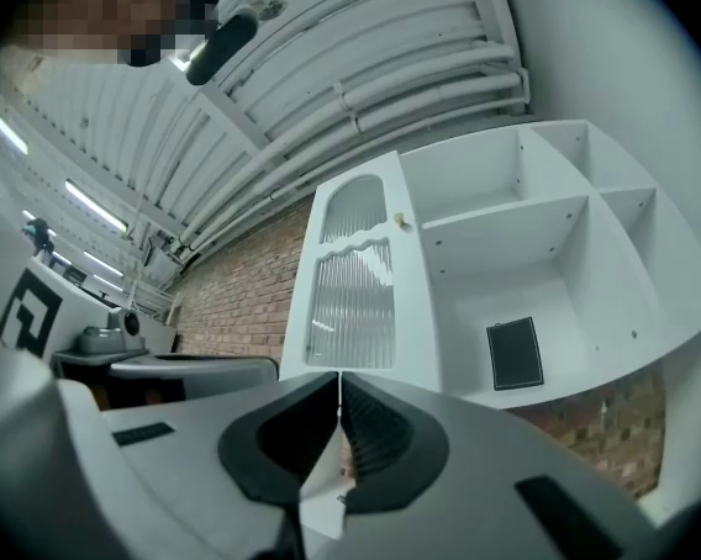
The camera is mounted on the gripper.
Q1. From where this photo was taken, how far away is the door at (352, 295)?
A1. Around 0.357 m.

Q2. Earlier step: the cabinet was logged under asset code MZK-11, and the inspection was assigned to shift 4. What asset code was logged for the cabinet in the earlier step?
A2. The asset code logged for the cabinet was MZK-11.

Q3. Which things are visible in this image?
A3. The image shows a gripper, a white cabinet with a glazed door, a dark rectangular object, brickwork, ceiling pipes and strip lights.

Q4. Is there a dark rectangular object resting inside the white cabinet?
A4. Yes, there is.

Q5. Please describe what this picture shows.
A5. A wide-angle view from behind a gripper shows a white cabinet with its glazed door open, set in a room with brickwork and a white ceiling lined with pipes.

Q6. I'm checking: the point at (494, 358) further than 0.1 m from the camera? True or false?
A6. True

